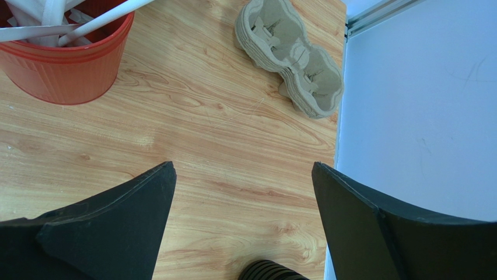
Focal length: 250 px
How far would my fingertips travel in a straight line to get to the red cup?
A) 15.2 cm
B) 3.7 cm
C) 7.5 cm
A
